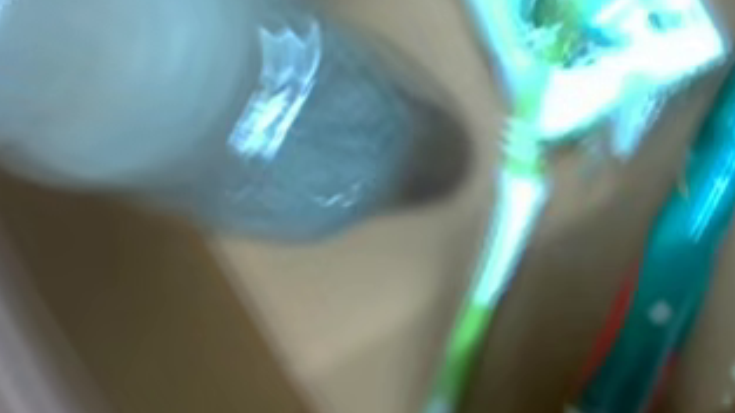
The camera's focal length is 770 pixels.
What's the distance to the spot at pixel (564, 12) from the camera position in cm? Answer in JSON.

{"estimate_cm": 18.8}

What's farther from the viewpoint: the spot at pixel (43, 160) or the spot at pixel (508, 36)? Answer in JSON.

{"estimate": "spot at pixel (508, 36)"}

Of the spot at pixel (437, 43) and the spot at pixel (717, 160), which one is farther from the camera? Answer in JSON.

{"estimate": "spot at pixel (437, 43)"}

